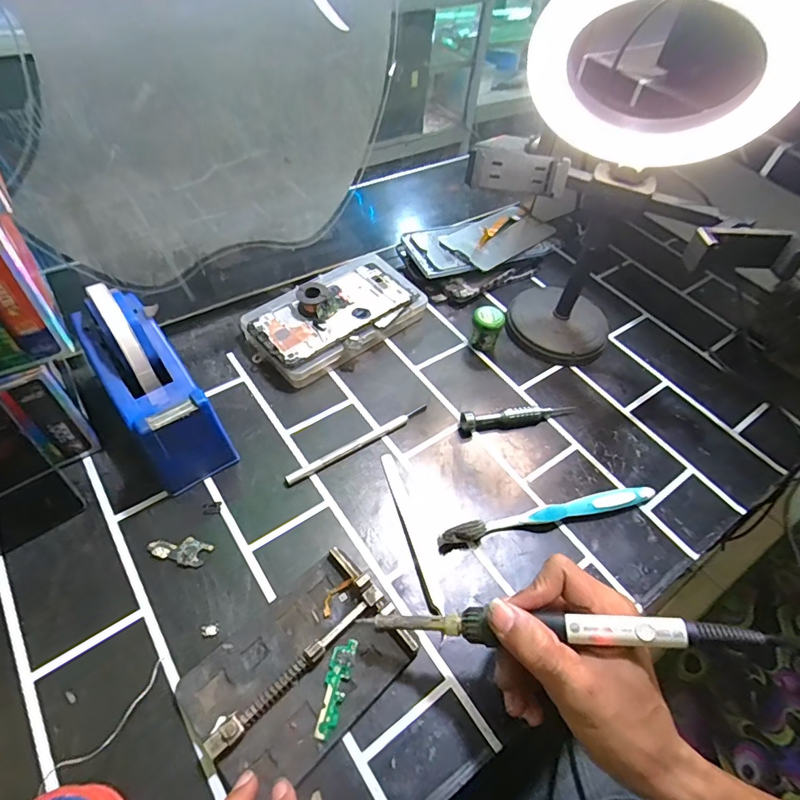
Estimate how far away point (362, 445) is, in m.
0.41
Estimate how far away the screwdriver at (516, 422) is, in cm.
43.8
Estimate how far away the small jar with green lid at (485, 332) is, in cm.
48.7
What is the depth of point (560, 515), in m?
0.37
